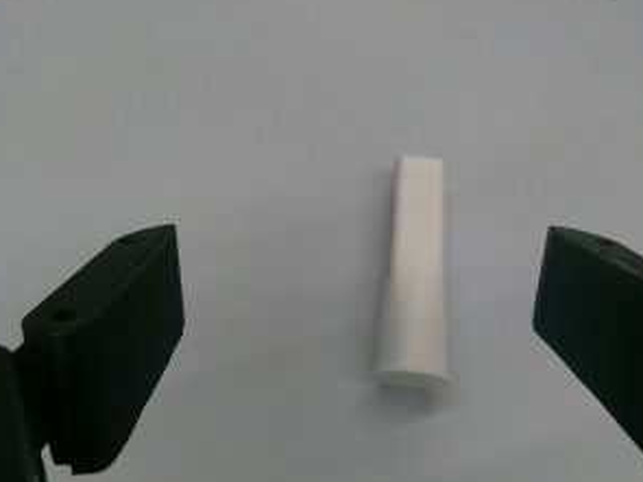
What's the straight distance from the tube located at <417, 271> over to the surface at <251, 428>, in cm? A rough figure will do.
8 cm.
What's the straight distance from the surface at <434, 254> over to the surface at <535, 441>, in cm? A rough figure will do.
8 cm.
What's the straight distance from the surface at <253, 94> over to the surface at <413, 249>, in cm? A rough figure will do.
11 cm.
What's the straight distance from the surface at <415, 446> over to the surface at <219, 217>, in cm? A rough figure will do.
12 cm.
